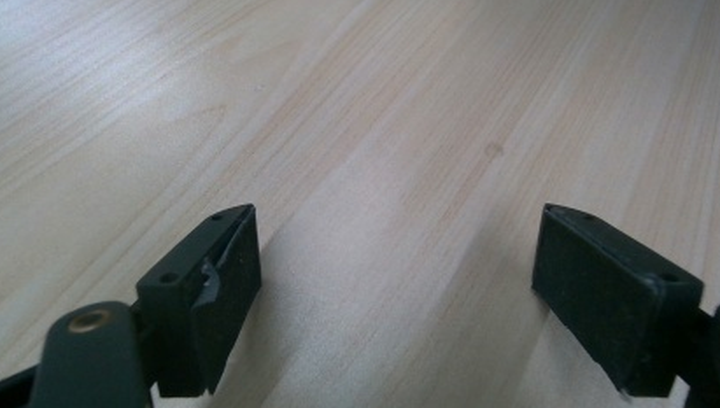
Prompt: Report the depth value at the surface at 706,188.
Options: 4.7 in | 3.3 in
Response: 4.7 in

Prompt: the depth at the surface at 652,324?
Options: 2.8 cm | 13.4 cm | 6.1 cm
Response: 6.1 cm

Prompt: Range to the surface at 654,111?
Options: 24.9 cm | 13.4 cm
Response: 13.4 cm

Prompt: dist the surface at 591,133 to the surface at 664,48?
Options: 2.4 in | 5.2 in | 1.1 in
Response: 2.4 in

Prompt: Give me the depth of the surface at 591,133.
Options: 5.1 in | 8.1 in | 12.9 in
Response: 5.1 in

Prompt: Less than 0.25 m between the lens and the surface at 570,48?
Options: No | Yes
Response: Yes

